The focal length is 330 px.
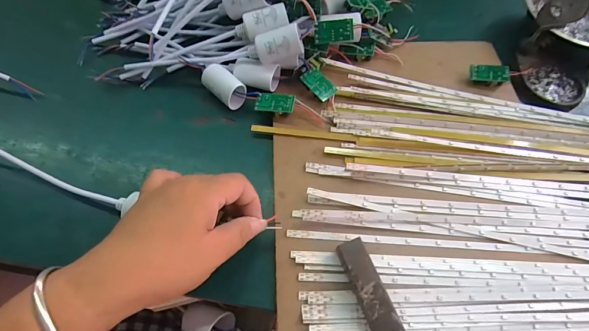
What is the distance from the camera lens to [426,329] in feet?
0.826

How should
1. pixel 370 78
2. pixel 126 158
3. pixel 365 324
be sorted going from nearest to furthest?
pixel 365 324
pixel 126 158
pixel 370 78

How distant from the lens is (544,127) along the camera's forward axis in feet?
1.104

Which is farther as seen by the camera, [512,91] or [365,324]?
[512,91]

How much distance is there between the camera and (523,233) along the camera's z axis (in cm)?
28.6

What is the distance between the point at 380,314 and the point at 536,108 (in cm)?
27.6

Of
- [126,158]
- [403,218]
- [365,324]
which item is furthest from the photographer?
[126,158]

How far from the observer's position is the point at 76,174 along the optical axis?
1.014 feet

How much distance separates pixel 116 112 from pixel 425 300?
0.336 meters

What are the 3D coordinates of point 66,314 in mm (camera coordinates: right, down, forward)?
(-117, 76, 170)

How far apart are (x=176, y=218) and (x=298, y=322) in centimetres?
12.4

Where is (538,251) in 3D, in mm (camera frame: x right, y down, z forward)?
(205, 72, 279)

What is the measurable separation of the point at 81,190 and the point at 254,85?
0.189 metres

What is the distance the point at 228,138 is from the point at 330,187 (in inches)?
4.54

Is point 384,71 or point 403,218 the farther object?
point 384,71

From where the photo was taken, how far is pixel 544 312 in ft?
0.843

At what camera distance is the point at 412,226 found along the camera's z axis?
287 mm

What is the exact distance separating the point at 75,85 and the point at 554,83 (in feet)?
1.718

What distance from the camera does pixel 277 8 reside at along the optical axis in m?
0.325

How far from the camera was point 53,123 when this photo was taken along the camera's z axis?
334mm

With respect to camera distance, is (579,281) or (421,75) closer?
(579,281)

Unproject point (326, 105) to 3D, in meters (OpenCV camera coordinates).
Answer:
(0.032, -0.061, 0.340)

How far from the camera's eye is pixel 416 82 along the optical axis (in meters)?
0.361
